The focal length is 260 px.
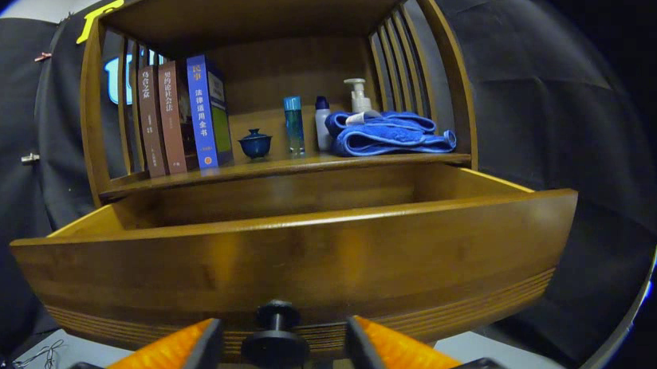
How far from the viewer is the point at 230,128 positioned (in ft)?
1.970

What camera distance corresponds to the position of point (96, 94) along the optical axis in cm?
24.9

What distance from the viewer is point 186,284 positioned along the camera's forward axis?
0.442 feet

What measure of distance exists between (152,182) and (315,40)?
56.7 centimetres

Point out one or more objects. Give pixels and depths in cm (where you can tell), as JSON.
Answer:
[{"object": "drawer", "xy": [295, 265], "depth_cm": 14.2}, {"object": "countertop", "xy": [288, 163]}]

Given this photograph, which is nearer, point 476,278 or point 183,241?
point 183,241

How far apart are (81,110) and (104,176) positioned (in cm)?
12.4

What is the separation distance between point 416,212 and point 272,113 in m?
0.546

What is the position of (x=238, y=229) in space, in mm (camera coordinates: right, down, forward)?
(-49, 28, 135)

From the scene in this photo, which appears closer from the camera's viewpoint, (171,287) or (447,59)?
(171,287)

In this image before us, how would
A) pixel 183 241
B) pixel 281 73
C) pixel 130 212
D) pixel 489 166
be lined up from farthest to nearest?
pixel 489 166 → pixel 281 73 → pixel 130 212 → pixel 183 241

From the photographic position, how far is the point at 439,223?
0.491ft

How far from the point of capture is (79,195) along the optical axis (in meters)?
0.763

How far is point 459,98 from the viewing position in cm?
31.9

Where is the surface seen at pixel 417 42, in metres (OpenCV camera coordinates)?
(0.174, -0.303, 0.391)

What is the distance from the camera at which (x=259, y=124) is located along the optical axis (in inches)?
24.07

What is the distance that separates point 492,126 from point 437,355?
0.922 m

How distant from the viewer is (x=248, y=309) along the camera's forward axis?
14.3cm
